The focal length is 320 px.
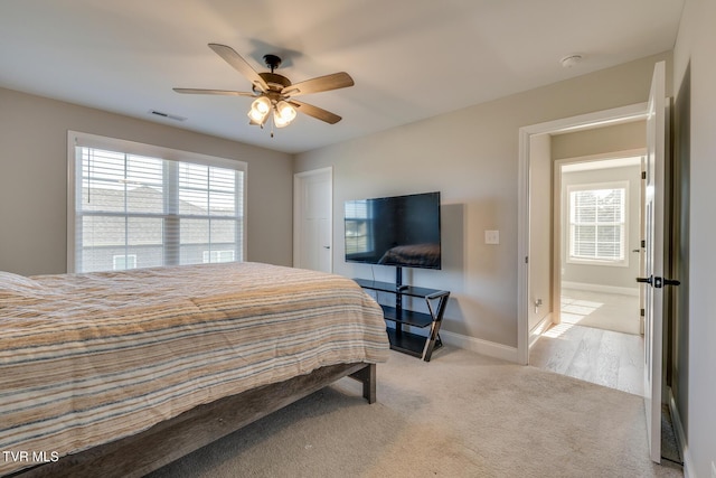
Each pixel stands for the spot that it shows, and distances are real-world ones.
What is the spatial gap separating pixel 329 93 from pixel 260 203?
2229 mm

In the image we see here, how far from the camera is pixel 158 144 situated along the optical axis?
3625 mm

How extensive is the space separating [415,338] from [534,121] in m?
2.32

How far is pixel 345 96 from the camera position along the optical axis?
291cm

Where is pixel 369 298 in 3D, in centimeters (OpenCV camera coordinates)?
(8, 40, 217)

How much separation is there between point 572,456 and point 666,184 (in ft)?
5.93

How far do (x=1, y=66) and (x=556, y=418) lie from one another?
457 centimetres

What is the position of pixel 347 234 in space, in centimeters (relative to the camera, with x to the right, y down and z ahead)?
(-13, -6, 398)

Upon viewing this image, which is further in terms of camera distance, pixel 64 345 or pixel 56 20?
pixel 56 20

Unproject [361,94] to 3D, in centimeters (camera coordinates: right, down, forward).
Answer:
(3, -129, 286)

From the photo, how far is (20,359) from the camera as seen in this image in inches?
38.4

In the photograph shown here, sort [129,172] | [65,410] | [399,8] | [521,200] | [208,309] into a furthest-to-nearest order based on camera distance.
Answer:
[129,172] → [521,200] → [399,8] → [208,309] → [65,410]

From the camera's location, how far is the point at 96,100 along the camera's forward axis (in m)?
2.99

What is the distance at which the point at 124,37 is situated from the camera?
2.03m

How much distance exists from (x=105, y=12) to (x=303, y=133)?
2.29 meters

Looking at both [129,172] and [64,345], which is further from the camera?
[129,172]

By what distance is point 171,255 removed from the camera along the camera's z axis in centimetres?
377

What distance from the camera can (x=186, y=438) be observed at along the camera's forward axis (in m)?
1.38

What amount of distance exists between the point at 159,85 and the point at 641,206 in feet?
18.7

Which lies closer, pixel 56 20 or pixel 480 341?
pixel 56 20

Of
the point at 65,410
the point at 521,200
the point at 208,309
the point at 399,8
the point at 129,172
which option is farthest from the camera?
the point at 129,172

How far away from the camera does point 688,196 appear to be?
1705mm

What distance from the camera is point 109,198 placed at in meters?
3.33
